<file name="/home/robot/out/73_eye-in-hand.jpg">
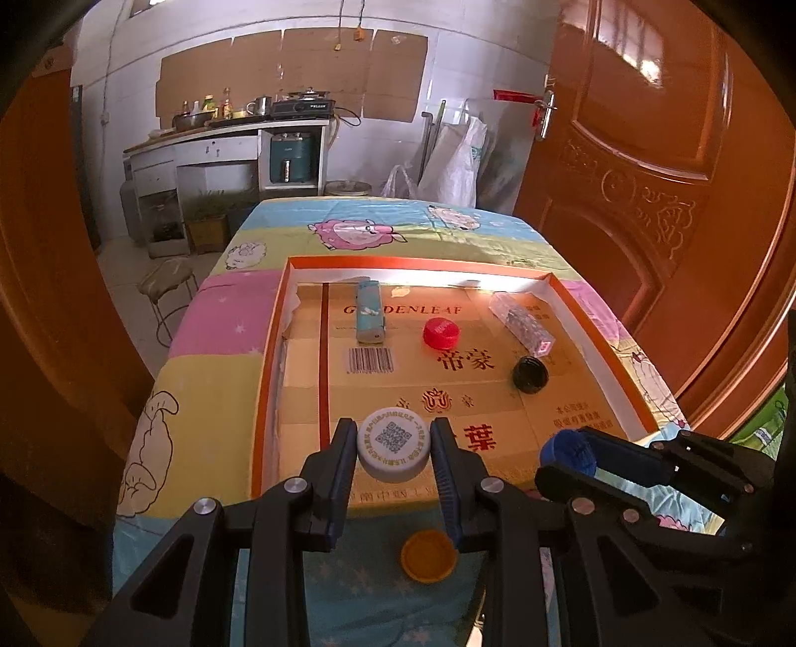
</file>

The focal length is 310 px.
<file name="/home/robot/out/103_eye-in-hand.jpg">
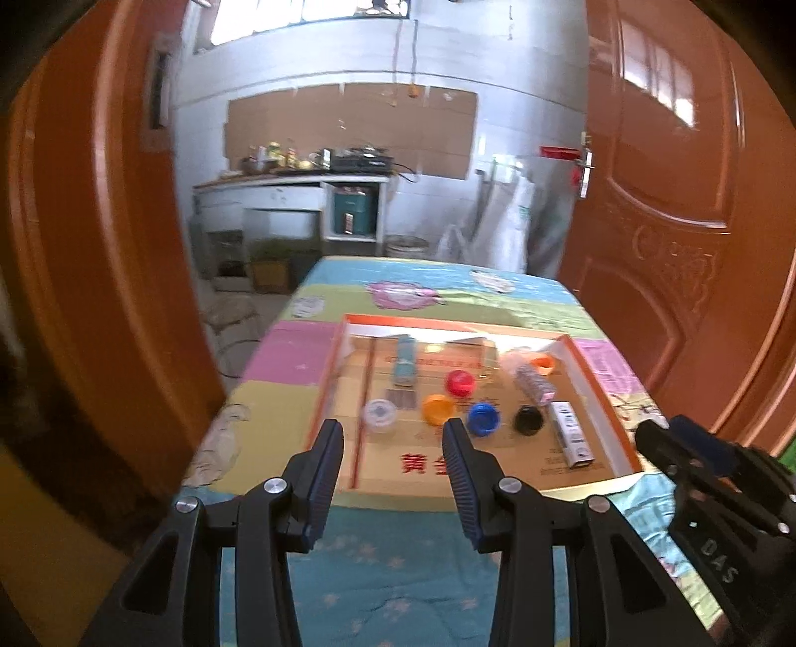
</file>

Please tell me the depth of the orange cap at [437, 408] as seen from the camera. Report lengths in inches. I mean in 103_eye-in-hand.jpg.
About 10.9 in
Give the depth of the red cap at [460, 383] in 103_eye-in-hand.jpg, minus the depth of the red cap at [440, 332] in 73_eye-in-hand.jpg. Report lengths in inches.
2.4 in
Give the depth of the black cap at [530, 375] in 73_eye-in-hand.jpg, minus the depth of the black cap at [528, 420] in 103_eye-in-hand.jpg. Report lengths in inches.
-1.6 in
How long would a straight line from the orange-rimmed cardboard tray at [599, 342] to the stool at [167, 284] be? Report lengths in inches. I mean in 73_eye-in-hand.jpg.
About 48.2 in
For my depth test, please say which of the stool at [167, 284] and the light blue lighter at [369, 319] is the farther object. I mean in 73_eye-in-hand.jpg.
The stool
